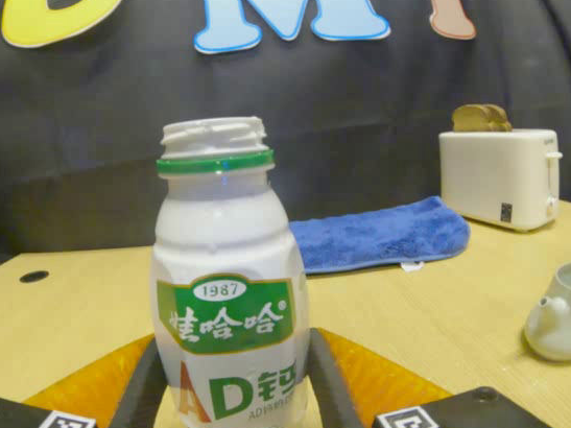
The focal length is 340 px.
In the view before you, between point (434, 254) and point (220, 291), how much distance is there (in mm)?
395

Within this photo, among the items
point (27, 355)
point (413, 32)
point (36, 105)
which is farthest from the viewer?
point (413, 32)

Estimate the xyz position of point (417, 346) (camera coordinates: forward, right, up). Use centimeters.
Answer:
(24.7, 11.4, -12.6)

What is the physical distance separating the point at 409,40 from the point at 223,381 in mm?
723

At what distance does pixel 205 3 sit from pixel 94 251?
59.6 centimetres

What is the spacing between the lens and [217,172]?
9.8cm

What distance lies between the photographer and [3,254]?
543 mm

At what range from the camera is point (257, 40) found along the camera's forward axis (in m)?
0.523

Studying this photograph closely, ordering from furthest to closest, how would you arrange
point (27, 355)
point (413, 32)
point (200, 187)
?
point (413, 32), point (27, 355), point (200, 187)

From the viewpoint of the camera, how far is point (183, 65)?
0.514 meters

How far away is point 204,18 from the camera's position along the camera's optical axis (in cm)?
49.9

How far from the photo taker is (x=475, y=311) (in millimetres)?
277

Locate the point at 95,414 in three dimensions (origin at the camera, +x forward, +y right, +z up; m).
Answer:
(0.071, -0.053, -0.071)

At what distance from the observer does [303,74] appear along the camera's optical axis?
0.556 meters

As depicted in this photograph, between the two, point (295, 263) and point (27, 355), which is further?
point (27, 355)

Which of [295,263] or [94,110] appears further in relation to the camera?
[94,110]

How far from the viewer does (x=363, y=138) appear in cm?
60.4

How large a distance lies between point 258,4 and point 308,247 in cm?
49.9

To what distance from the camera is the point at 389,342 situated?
0.260m

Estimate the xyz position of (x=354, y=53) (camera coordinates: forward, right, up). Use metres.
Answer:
(0.562, 0.144, 0.340)

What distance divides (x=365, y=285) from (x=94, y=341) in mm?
311

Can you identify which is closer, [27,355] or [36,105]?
[27,355]

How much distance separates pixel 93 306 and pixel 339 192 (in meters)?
0.469
